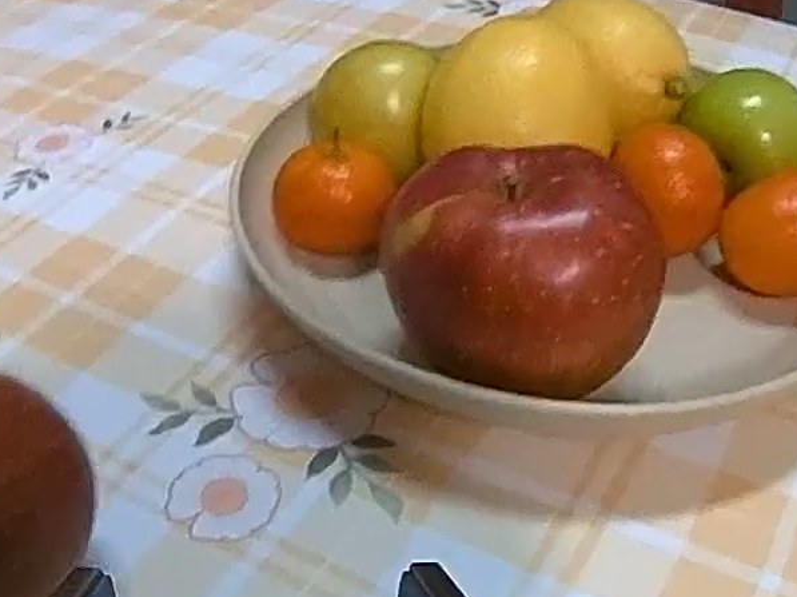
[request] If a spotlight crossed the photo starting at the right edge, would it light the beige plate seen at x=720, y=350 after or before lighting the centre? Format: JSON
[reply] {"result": "before"}
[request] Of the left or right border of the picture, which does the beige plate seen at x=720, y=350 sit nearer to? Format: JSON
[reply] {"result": "right"}
